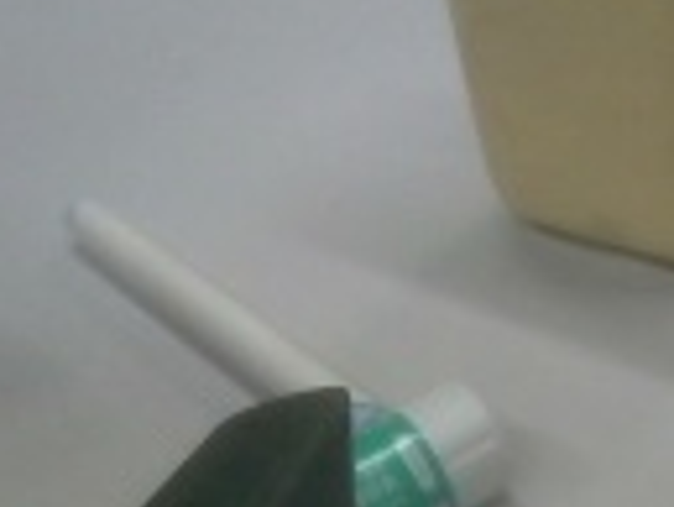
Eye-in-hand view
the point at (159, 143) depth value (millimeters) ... 404
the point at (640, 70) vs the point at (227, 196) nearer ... point at (640, 70)
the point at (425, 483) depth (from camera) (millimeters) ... 219
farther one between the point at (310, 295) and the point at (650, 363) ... point at (310, 295)
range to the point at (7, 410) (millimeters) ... 306
